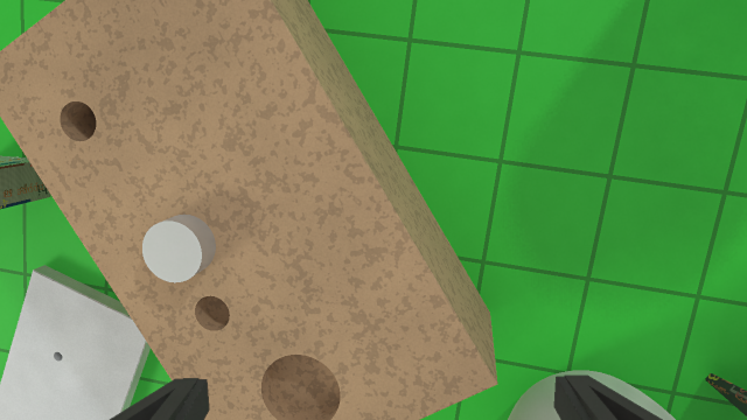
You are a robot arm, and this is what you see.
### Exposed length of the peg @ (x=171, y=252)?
0.011 m

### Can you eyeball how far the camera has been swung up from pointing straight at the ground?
15 deg

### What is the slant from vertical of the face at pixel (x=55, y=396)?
90 deg

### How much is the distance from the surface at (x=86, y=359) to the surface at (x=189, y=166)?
0.157 m

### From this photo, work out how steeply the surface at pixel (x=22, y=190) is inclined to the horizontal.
90 deg

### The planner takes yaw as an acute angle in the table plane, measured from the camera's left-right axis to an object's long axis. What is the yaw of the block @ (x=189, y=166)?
59 deg

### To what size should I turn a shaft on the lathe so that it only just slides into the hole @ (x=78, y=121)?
0.014 m

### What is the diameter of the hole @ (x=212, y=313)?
0.014 m

